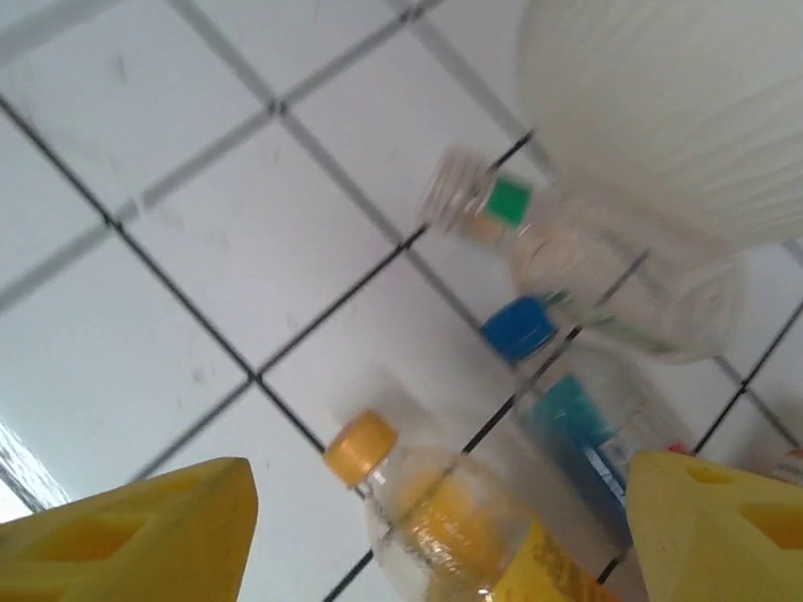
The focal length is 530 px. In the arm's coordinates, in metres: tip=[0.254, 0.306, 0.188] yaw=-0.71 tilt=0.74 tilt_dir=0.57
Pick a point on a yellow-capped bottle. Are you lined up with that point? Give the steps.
Yellow-capped bottle: pixel (442, 537)
Where the gripper would land if lowered vertically: (358, 445)
Offset right in the picture ≈ 0.033 m
Offset up in the picture ≈ -0.037 m
Picture right, in the arm's axes = (cos(yaw), sin(yaw)) = (cos(-0.71), sin(-0.71)) = (0.758, -0.652)
Picture up, in the arm's axes = (-sin(yaw), cos(yaw)) = (0.652, 0.758)
Move = offset right · picture right + offset up · picture up = 0.033 · (0.758, -0.652) + (-0.037) · (0.652, 0.758) = (0.001, -0.050) m
Goal = tip + move = (0.254, 0.306) + (0.001, -0.050) = (0.255, 0.256) m
Distance to move = √(0.001² + (-0.050)²) = 0.050 m
Lined up (within 0.02 m)? 0.050 ≥ 0.02, so no
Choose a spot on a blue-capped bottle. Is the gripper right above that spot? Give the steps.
Blue-capped bottle: pixel (576, 403)
Where the gripper would land if lowered vertically: (358, 445)
Offset right in the picture ≈ 0.099 m
Offset up in the picture ≈ 0.015 m
Picture right, in the arm's axes = (cos(yaw), sin(yaw)) = (cos(-0.71), sin(-0.71)) = (0.758, -0.652)
Picture up, in the arm's axes = (-sin(yaw), cos(yaw)) = (0.652, 0.758)
Move = offset right · picture right + offset up · picture up = 0.099 · (0.758, -0.652) + 0.015 · (0.652, 0.758) = (0.085, -0.053) m
Goal = tip + move = (0.254, 0.306) + (0.085, -0.053) = (0.339, 0.253) m
Distance to move = √(0.085² + (-0.053)²) = 0.100 m
Lined up (within 0.02 m)? 0.100 ≥ 0.02, so no
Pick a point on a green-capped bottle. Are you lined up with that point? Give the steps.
Green-capped bottle: pixel (589, 256)
Where the gripper would land if lowered vertically: (358, 445)
Offset right in the picture ≈ 0.137 m
Offset up in the picture ≈ 0.100 m
Picture right, in the arm's axes = (cos(yaw), sin(yaw)) = (cos(-0.71), sin(-0.71)) = (0.758, -0.652)
Picture up, in the arm's axes = (-sin(yaw), cos(yaw)) = (0.652, 0.758)
Move = offset right · picture right + offset up · picture up = 0.137 · (0.758, -0.652) + 0.100 · (0.652, 0.758) = (0.169, -0.014) m
Goal = tip + move = (0.254, 0.306) + (0.169, -0.014) = (0.423, 0.292) m
Distance to move = √(0.169² + (-0.014)²) = 0.170 m
Lined up (within 0.02 m)? 0.170 ≥ 0.02, so no
